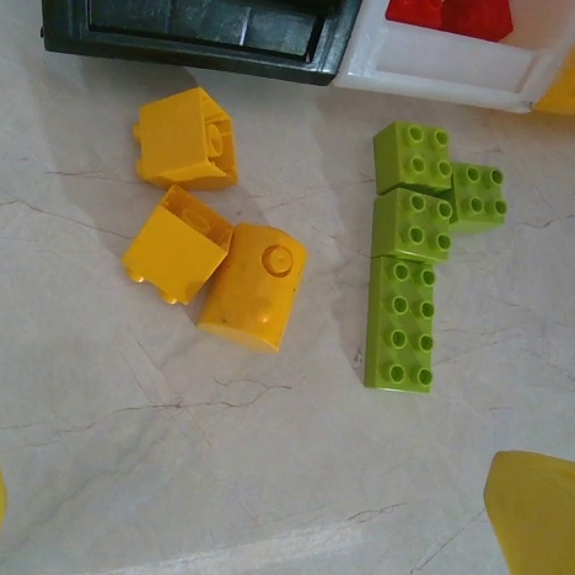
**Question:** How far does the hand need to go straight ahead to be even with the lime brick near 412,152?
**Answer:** 0.174 metres

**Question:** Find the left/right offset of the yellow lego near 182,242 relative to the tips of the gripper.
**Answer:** Left: 0.022 metres

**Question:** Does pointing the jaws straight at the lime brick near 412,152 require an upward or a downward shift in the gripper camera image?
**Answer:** Up

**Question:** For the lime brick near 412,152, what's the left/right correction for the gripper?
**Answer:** Right: 0.084 metres

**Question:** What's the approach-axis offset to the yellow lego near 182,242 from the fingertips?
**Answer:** 0.102 metres

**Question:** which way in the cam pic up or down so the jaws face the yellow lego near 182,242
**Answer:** Up

